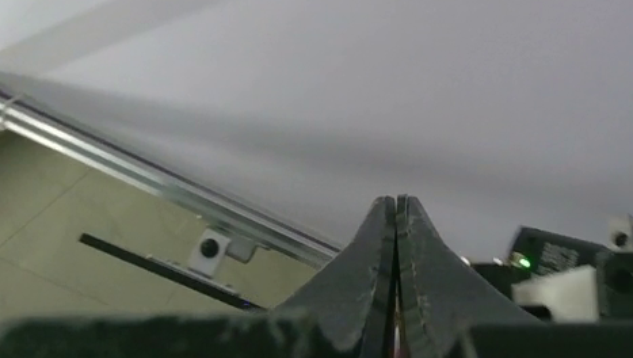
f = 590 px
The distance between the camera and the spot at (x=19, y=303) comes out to 2891 mm.
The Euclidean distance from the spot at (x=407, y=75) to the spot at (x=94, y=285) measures 2774 mm.
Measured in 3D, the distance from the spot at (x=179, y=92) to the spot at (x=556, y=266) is 533 mm.
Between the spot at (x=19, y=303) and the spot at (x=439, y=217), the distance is 2672 mm.
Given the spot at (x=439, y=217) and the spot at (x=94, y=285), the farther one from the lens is the spot at (x=94, y=285).
